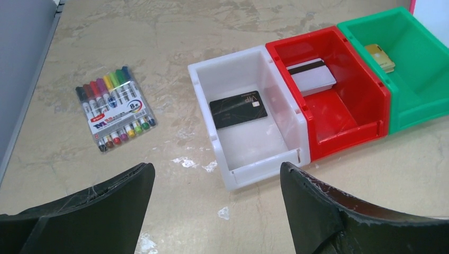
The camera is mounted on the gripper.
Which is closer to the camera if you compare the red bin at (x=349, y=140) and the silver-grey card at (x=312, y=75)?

the red bin

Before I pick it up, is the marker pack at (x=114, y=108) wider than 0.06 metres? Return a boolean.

true

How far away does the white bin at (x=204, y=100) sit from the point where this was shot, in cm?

approximately 30.1 centimetres

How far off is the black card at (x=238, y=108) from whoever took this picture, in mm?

approximately 379 millimetres

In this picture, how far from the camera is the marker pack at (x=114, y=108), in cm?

approximately 38.1 centimetres

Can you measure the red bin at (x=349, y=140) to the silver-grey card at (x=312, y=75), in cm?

approximately 12.9 centimetres

